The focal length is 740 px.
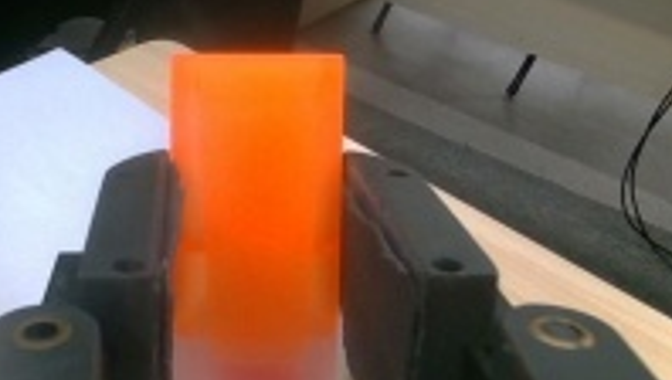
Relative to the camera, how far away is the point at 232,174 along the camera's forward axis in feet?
0.280

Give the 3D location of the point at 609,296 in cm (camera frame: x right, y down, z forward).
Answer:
(14.5, 5.8, 44.1)

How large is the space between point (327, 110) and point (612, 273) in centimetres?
146.5

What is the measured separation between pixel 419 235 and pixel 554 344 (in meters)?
0.016

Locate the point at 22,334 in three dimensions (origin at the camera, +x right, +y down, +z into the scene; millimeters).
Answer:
(-28, 13, 64)

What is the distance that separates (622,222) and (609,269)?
0.146 m

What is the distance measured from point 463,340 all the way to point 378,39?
2044 millimetres

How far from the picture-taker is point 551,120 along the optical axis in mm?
1833

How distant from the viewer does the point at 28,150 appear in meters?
0.441

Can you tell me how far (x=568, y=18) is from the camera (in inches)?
57.37

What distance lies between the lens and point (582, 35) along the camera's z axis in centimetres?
145.6

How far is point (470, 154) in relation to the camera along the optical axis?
1.704 meters

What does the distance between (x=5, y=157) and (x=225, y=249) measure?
1.303ft

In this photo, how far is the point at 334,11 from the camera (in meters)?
2.180

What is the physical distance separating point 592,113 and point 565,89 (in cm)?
10.6

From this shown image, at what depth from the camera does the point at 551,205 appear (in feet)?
5.222

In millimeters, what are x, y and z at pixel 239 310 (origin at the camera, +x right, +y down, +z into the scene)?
(-11, 14, 86)

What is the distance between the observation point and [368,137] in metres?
1.715
